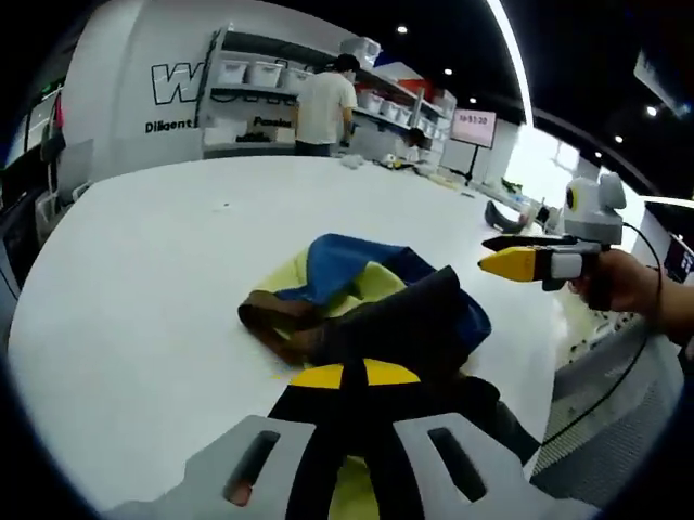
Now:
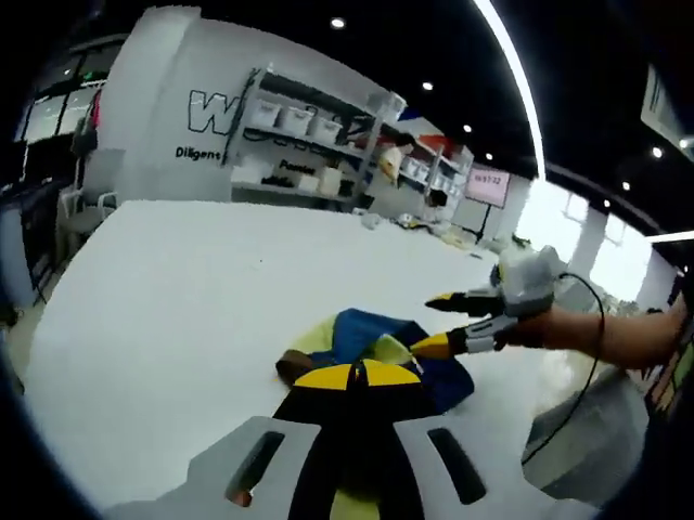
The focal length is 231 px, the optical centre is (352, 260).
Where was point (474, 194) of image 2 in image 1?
[460, 135]
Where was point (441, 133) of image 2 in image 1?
[421, 77]
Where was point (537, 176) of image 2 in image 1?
[524, 121]
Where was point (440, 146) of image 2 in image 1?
[421, 90]
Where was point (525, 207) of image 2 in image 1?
[513, 152]
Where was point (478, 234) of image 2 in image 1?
[467, 176]
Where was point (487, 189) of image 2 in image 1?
[473, 129]
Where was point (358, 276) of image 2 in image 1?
[338, 212]
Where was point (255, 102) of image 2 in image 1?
[219, 63]
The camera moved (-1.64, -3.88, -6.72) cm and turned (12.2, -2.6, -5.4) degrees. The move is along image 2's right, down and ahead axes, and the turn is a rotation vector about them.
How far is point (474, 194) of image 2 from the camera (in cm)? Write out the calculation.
Same point in image 1: (460, 135)
Lens distortion: too large to triangulate
Depth ≈ 206.8 cm
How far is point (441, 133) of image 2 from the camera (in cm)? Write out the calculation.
Same point in image 1: (421, 77)
Lens distortion: too large to triangulate
Depth ≈ 423.2 cm
